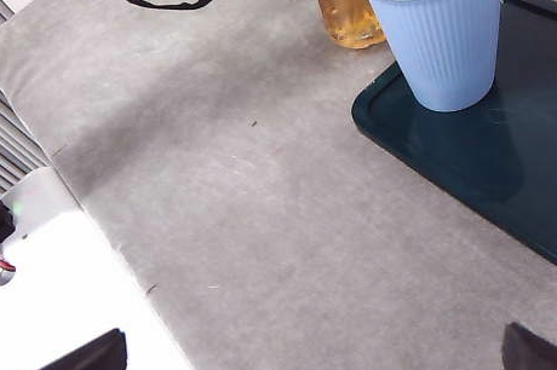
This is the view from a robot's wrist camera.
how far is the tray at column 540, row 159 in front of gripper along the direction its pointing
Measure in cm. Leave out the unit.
22.0
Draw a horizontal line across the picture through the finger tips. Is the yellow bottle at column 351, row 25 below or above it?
above
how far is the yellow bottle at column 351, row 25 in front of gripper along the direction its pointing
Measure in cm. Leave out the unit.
34.2
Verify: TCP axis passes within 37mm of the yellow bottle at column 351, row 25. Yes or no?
no
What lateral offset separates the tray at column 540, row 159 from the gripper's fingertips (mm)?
138 to the right
